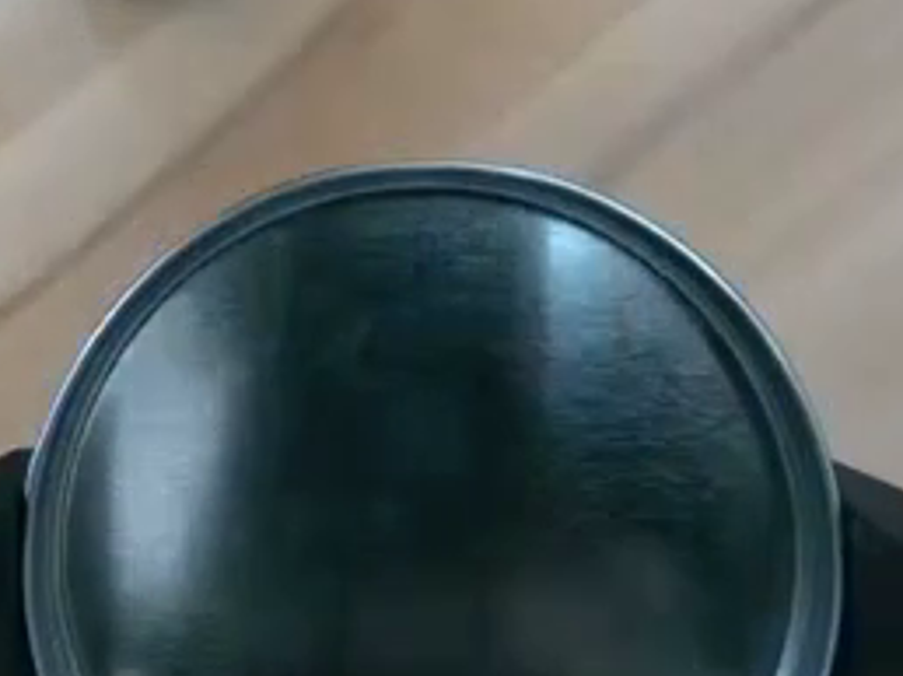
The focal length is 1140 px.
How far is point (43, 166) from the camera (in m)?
0.340
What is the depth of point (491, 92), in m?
0.330
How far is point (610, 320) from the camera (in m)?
0.095
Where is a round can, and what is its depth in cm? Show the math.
Location: (435, 488)
Edges: (29, 546), (834, 538)
Size in the image = sqrt((834 - 29)**2 + (546 - 538)**2) = 805 px
Real size ~ 6.6 cm
Depth = focal length * real size / size in the image = 1140 * 6.6 / 805 = 9.3 cm
